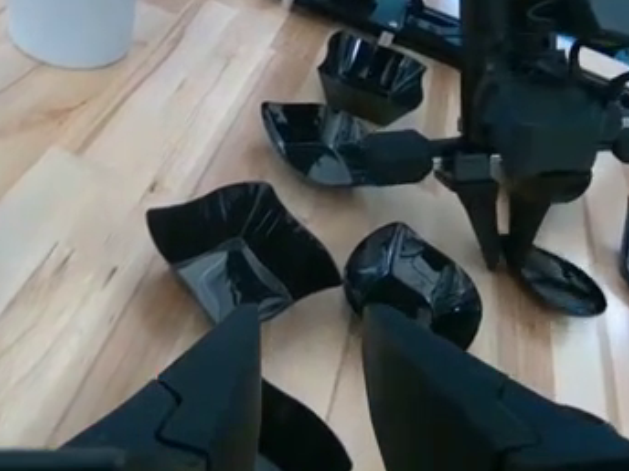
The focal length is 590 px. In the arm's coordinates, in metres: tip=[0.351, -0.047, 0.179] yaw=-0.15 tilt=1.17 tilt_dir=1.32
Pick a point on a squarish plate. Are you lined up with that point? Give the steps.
Squarish plate: pixel (242, 245)
Going straight down, the gripper lands: below the picture
Offset right in the picture ≈ 0.014 m
Offset up in the picture ≈ 0.187 m
Picture right, in the arm's axes = (cos(yaw), sin(yaw)) = (cos(-0.15), sin(-0.15)) = (0.989, -0.149)
Picture up, in the arm's axes = (-sin(yaw), cos(yaw)) = (0.149, 0.989)
Move = offset right * picture right + offset up * picture up = 0.014 * (0.989, -0.149) + 0.187 * (0.149, 0.989) = (0.042, 0.183) m
Goal = tip + move = (0.351, -0.047) + (0.042, 0.183) = (0.393, 0.136) m
Distance to move = sqrt(0.042^2 + 0.183^2) = 0.188 m
Lined up (within 0.02 m)? 0.188 >= 0.02, so no
